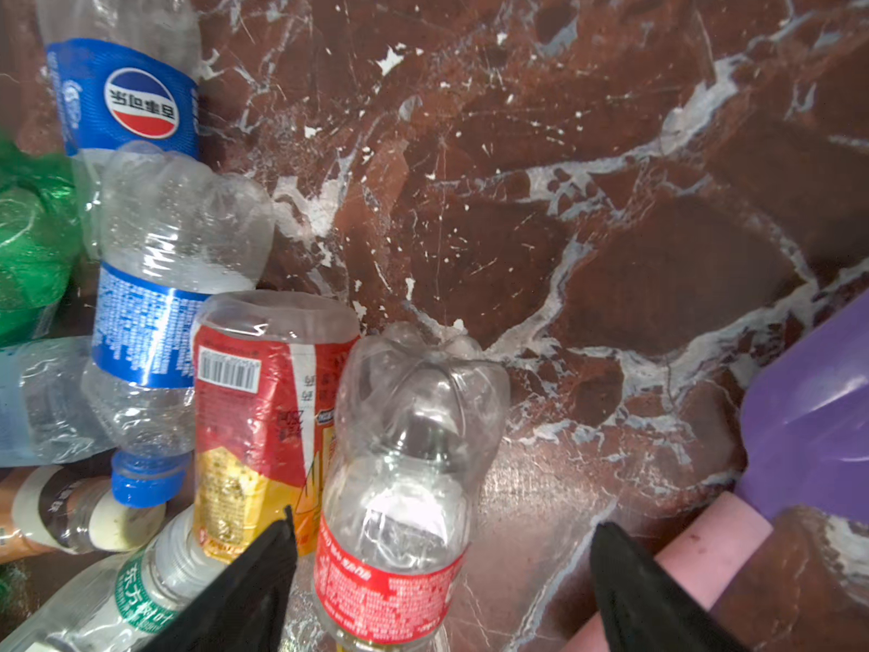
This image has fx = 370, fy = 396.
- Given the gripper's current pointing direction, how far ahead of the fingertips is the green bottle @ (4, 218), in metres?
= 0.11
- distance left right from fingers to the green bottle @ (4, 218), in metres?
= left: 0.19
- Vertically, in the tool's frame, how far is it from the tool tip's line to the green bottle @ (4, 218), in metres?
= up: 0.06
